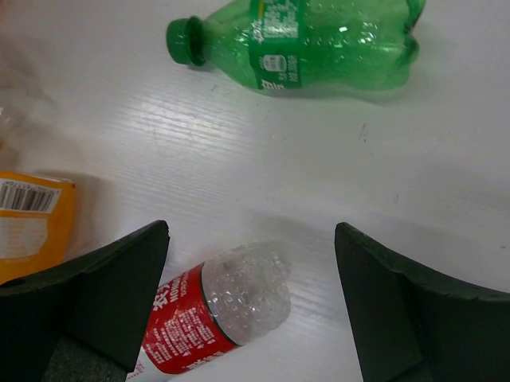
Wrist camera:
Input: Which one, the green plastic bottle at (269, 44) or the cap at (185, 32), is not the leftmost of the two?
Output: the green plastic bottle
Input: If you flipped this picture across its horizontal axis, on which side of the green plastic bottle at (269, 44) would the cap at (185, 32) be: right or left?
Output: left
